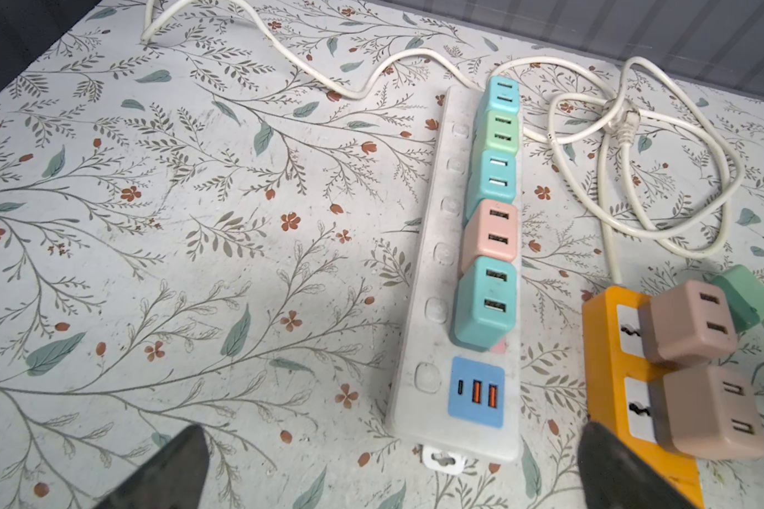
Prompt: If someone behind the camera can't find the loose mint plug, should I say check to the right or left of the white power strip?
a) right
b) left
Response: a) right

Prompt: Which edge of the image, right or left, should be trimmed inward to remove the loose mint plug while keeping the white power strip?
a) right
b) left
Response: a) right

